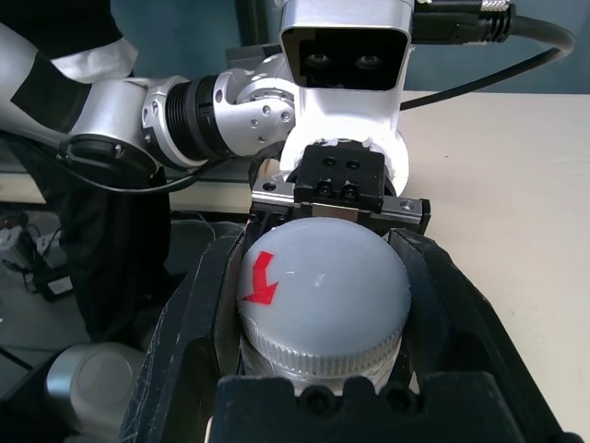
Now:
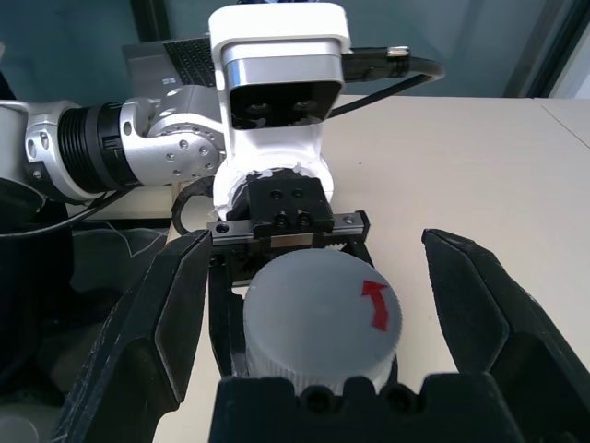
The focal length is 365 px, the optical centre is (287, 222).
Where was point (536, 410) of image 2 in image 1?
on the gripper
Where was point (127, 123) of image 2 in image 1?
[219, 91]
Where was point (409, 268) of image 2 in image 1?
[496, 268]
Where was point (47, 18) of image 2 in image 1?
[165, 31]
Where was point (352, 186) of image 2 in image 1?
[438, 182]
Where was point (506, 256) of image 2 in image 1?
out of view
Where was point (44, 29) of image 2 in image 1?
[162, 40]
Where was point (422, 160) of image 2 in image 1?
[522, 159]
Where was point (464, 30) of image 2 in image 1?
out of view
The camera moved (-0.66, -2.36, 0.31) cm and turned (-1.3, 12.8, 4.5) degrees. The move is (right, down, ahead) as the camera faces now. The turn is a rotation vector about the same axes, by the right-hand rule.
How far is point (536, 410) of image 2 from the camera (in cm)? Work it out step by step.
In image 1: it moves with the camera, so can't triangulate
Depth by eye ≈ 7.1 cm
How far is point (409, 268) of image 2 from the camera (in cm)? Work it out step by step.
In image 1: (496, 268)
Lens distortion: small
Without the rotation = (496, 268) rotated by (1.3, -12.8, -4.5) degrees = (401, 244)
Disparity in y = 244 - 268 = -24 px
Pixels from centre = 244 - 222 = 22 px
Depth = (focal length × move down - pixels from centre × move ahead) / disparity = (365 × (-2.36) - 22 × 0.31) / (-24) = (-861.4 - 6.82) / (-24) = -868.22 / (-24) = 36.2 cm
